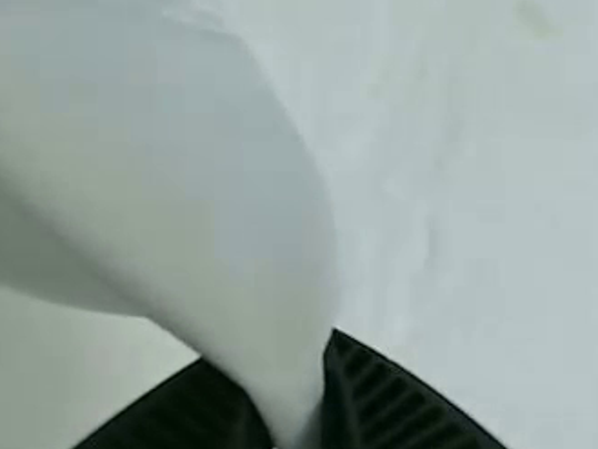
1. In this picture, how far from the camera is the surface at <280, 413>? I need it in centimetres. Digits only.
12.2
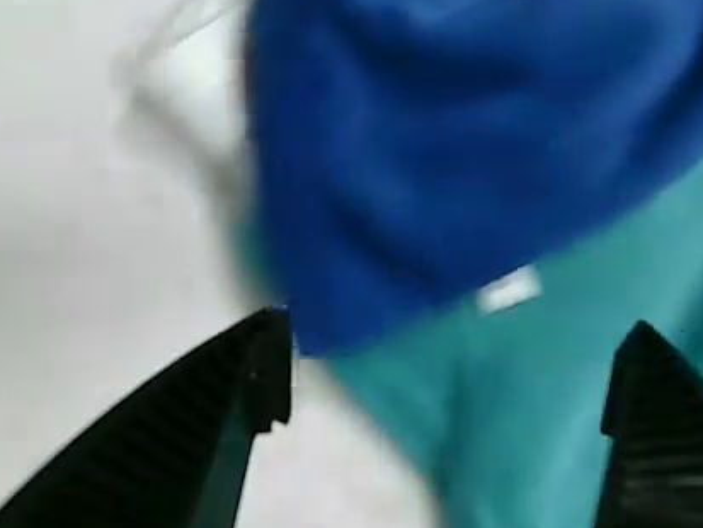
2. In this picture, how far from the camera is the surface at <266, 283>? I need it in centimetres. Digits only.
24.5
